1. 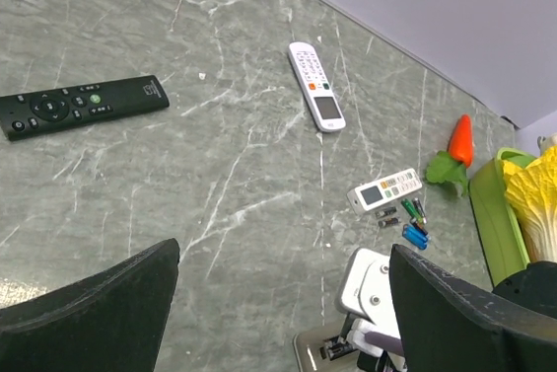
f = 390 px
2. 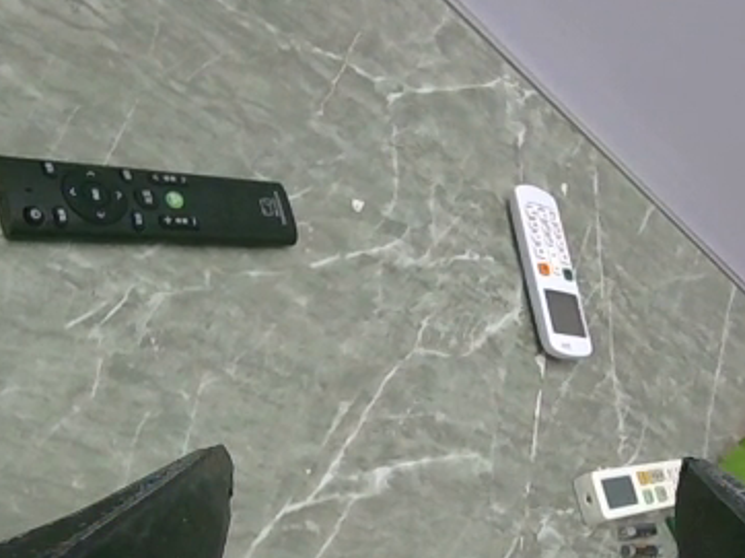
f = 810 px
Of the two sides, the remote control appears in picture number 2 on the left.
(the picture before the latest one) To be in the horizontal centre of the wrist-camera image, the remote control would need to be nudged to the right.
